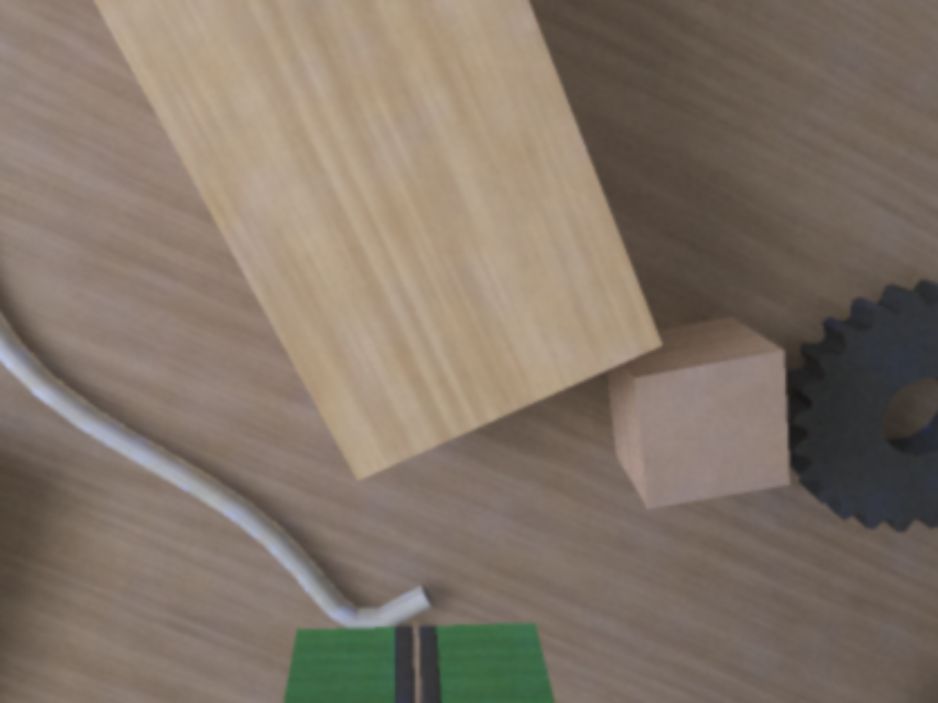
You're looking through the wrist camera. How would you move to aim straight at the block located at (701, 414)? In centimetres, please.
right: 5.1 centimeters, up: 2.1 centimeters

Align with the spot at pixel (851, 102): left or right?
right

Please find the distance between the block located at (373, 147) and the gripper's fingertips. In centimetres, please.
7.6 centimeters

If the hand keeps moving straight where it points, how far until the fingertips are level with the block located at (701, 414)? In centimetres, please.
4.1 centimeters

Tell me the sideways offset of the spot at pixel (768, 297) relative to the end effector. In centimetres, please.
right: 7.1 centimeters

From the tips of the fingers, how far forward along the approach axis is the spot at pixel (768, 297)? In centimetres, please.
6.7 centimeters

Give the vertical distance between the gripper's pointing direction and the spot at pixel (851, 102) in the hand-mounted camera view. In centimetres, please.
up: 7.2 centimeters

